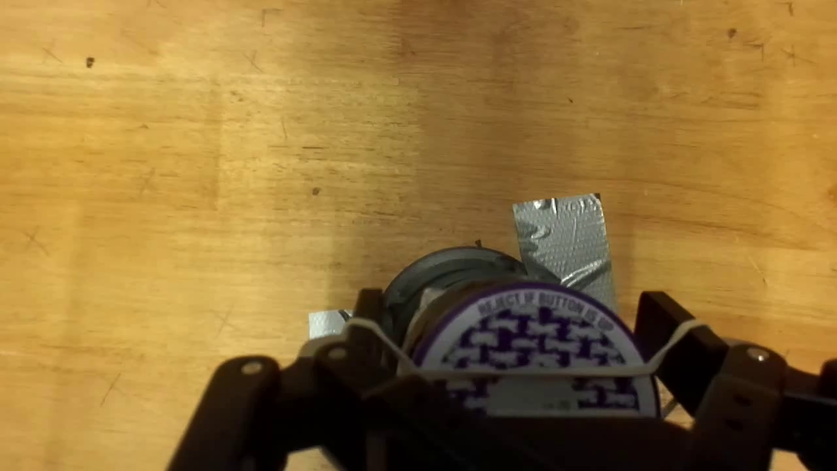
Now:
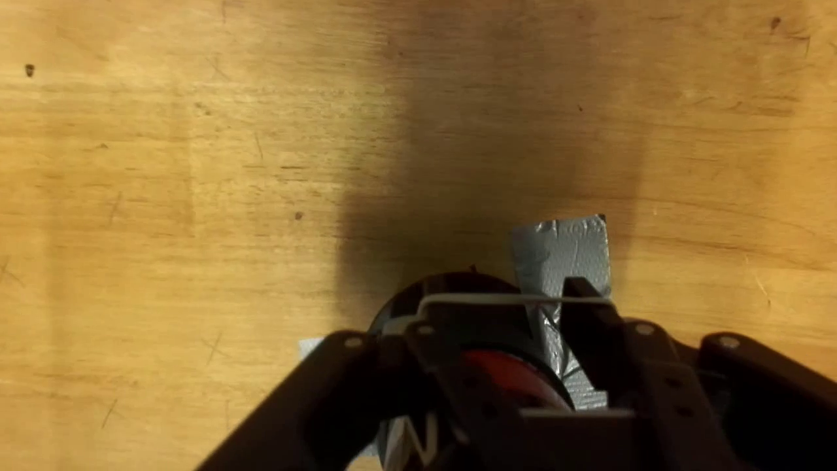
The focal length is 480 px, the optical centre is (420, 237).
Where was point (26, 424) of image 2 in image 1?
[23, 402]
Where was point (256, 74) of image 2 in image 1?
[286, 67]
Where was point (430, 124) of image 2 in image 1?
[438, 111]
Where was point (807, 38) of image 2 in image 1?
[761, 45]
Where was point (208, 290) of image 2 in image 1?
[225, 261]
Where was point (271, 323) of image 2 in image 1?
[282, 296]
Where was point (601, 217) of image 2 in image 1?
[597, 196]
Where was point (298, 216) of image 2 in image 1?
[315, 191]
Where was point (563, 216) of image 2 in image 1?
[561, 194]
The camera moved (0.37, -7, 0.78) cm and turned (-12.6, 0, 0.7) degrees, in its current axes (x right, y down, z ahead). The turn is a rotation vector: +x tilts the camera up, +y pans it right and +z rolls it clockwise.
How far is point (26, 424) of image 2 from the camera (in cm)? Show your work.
Match in image 1: (23, 402)
Lens distortion: small
With the camera's turn undone = (23, 402) rotated by (12.6, 0, -0.7) degrees = (44, 295)
Shift in y = 295 - 424 = -129 px
Pixels from centre = 295 - 237 = 58 px
Depth = (focal length · move down - pixels from centre · move ahead) / shift = (480 · (-7) - 58 · 0.78) / (-129) = (-3360 - 45.24) / (-129) = -3405.24 / (-129) = 26.4 cm
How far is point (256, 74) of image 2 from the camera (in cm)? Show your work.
Match in image 1: (286, 67)
Lens distortion: small
With the camera's turn undone = (286, 67) rotated by (12.6, 0, -0.7) degrees = (268, -62)
Shift in y = -62 - 74 = -136 px
Pixels from centre = -62 - 237 = -299 px
Depth = (focal length · move down - pixels from centre · move ahead) / shift = (480 · (-7) - (-299) · 0.78) / (-136) = (-3360 - (-233.22)) / (-136) = -3126.78 / (-136) = 23.0 cm
